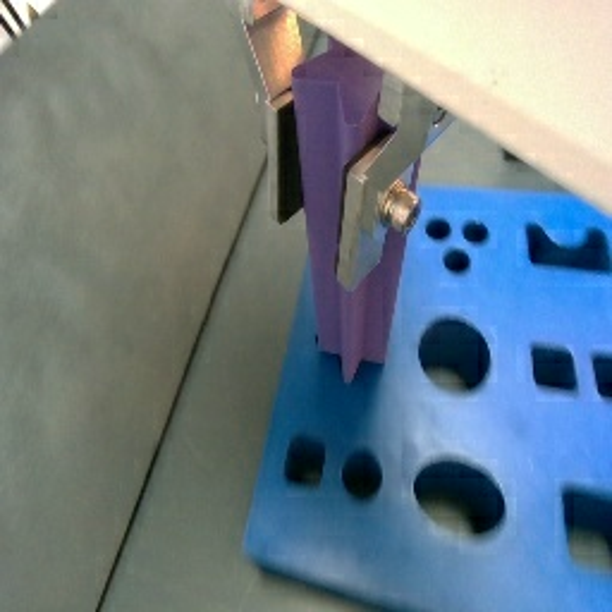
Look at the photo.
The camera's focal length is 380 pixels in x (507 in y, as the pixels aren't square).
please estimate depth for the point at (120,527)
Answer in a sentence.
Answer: Its depth is about 0.256 m.
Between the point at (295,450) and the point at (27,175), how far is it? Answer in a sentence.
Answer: I get 0.238 m.
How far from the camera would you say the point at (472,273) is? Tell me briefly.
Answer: Depth: 0.259 m.
